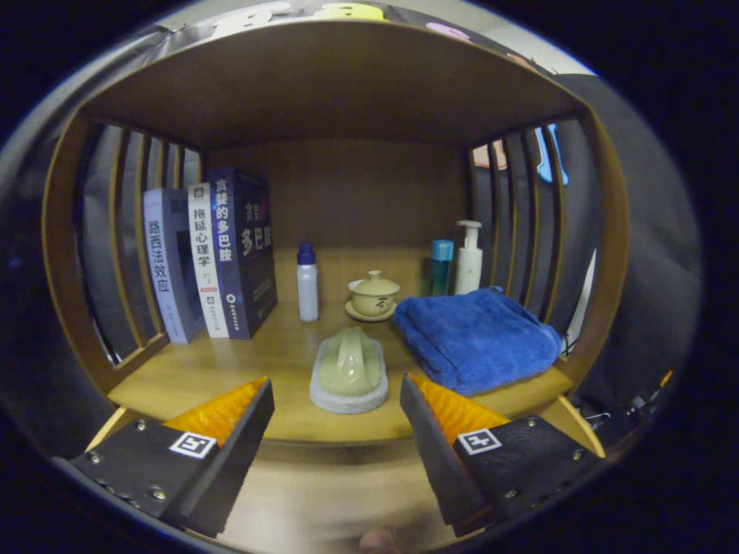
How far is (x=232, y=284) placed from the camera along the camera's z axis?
29.3 centimetres

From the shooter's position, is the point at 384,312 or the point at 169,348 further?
the point at 384,312

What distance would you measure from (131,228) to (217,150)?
28.0 centimetres

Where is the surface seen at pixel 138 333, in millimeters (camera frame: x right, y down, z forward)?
(-288, 80, 210)

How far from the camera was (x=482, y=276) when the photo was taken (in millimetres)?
438

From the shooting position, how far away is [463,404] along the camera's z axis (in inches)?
4.10

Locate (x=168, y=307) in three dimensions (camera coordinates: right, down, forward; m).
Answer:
(-0.267, 0.044, 0.258)

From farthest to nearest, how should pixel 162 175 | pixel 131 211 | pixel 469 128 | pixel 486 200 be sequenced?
pixel 486 200
pixel 469 128
pixel 162 175
pixel 131 211

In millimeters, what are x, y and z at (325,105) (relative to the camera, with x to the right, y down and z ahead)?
(-50, -270, 263)

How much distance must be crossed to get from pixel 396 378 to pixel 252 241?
28.7cm

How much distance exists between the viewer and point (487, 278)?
1.389 feet

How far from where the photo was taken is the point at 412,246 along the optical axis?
1.603ft

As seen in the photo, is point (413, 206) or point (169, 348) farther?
point (413, 206)

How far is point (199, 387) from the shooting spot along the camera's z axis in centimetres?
19.7

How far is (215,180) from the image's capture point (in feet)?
0.829

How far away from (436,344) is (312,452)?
0.546ft

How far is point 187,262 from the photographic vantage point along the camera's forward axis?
289 millimetres

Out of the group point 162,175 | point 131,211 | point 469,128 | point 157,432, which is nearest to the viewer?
point 157,432

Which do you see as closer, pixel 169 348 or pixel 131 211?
pixel 131 211

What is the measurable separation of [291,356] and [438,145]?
508 millimetres

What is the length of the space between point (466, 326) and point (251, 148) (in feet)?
1.645

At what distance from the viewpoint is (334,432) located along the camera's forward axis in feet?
0.553

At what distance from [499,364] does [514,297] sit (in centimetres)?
19.2
